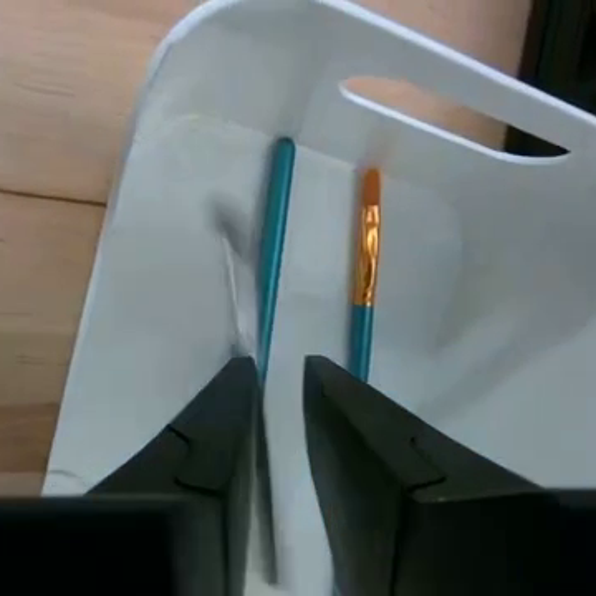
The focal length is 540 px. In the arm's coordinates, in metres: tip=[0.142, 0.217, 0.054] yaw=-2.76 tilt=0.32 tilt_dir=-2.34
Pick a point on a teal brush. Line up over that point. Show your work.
Teal brush: at (275, 249)
Going straight down, the gripper lands at: (220, 317)
Gap right in the image ~ 0.017 m
Gap up in the image ~ 0.020 m
Image right, in the arm's axes = (cos(yaw), sin(yaw)) = (cos(-2.76), sin(-2.76)) = (-0.928, -0.372)
Image up, in the arm's axes = (-sin(yaw), cos(yaw)) = (0.372, -0.928)
Move = gap right * image right + gap up * image up = 0.017 * (-0.928, -0.372) + 0.020 * (0.372, -0.928) = (-0.008, -0.025) m
Goal = tip + move = (0.142, 0.217) + (-0.008, -0.025) = (0.134, 0.192) m
Distance to move = sqrt((-0.008)**2 + (-0.025)**2) = 0.026 m
Lined up before moving (within 0.02 m)? 0.026 >= 0.02, so no
